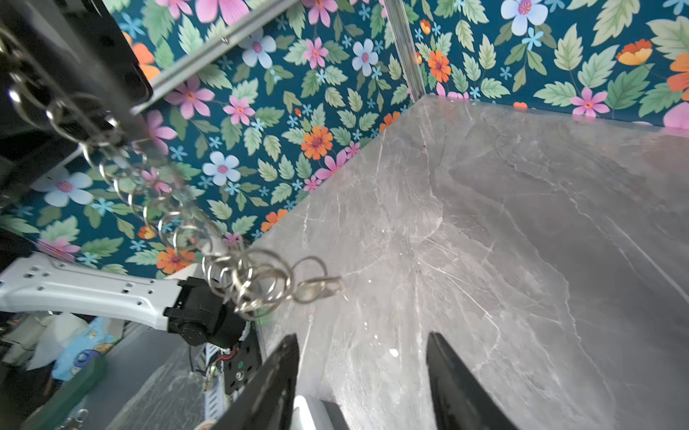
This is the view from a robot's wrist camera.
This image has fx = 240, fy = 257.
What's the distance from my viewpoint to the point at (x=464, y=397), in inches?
Estimated at 3 in.
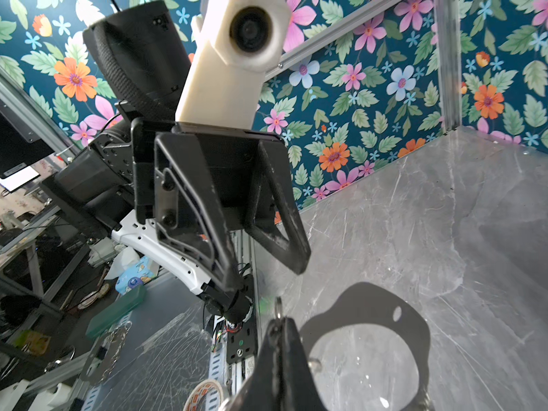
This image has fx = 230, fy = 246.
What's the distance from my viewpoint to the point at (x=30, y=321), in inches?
Estimated at 103 in.
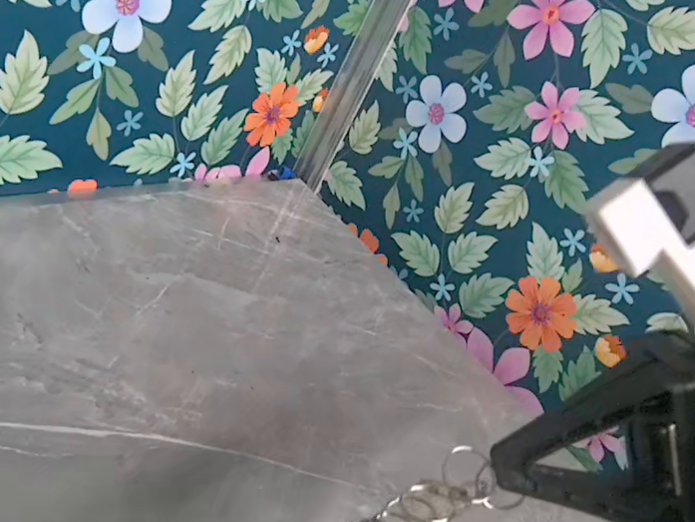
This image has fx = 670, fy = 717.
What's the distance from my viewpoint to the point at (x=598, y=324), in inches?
Estimated at 30 in.
